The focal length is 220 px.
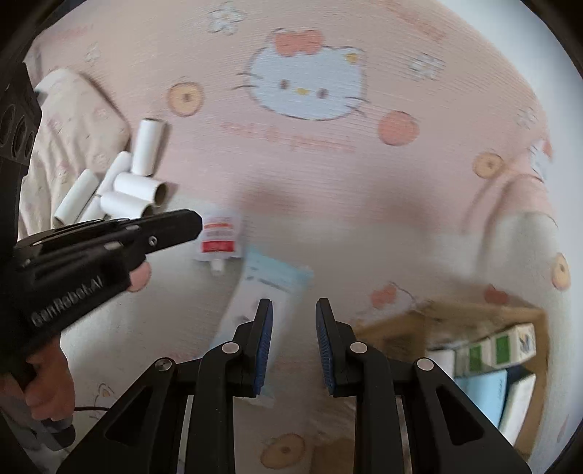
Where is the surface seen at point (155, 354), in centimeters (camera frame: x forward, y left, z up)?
(22.5, 17.8, -14.0)

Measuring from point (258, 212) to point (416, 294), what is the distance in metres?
0.294

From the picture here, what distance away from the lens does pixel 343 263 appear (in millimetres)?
333

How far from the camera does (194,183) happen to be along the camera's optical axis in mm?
333

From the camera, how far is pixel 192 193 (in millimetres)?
331

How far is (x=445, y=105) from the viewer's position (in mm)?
236

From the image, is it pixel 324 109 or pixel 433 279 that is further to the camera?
pixel 433 279

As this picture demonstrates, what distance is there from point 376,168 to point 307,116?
0.453 feet

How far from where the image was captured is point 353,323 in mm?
294

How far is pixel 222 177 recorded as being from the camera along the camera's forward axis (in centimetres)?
33.6

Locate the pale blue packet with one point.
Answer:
[254, 302]

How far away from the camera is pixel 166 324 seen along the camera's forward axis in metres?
0.246

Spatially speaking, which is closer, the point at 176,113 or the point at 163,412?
the point at 163,412

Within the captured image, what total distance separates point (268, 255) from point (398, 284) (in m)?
0.214

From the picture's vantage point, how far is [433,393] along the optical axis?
4.9 centimetres

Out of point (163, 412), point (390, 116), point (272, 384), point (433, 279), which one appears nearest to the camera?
point (163, 412)

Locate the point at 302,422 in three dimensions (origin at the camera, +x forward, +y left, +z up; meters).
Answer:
(0.220, -0.013, -0.225)

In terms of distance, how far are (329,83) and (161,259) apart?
347 mm
